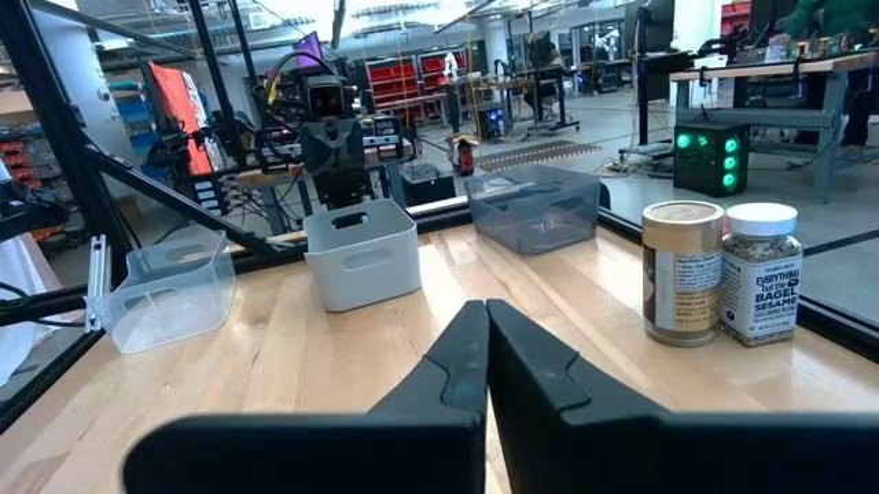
(1) If the centre marker had to be moved to sit on the lid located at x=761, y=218, should the marker go left or right?
(1) left
(2) right
Solution: 2
(2) To approach the lid, should a gripper at the image's centre head right or left in the picture?
(1) left
(2) right
Solution: 2
